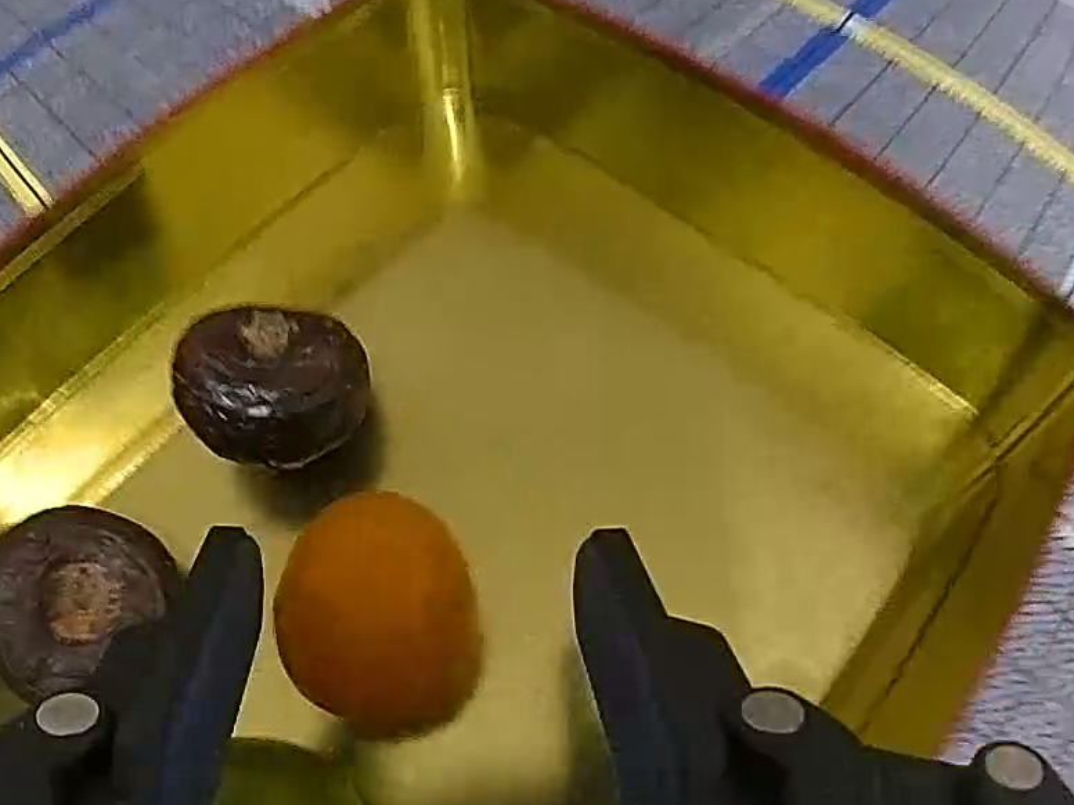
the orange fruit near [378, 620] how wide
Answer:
0.03 m
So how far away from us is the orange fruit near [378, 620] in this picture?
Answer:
0.13 m
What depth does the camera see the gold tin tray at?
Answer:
0.19 m
